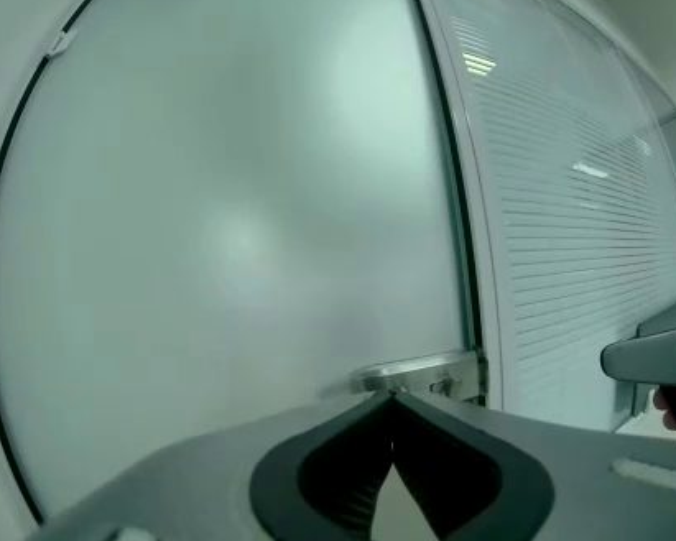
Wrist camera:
Camera distance of the spot at [604, 165]? [cm] A rough figure will do.
39 cm
what is distance of the spot at [316, 199] to the camera
[cm] A rough figure will do.
31 cm
Work out how far the spot at [384, 45] is from the camera's viewpoint. [cm] A rough figure will do.
36 cm
Which one is deeper in the image, the spot at [270, 262] or the spot at [490, 94]?
The spot at [490, 94]
What's the camera's distance to the spot at [199, 405]? [cm] A rough figure will do.
27 cm
Find out if the spot at [402, 252] is farther than 73 cm from the camera
No
The spot at [384, 45] from the spot at [270, 262], distance? [cm] A rough figure will do.
43 cm
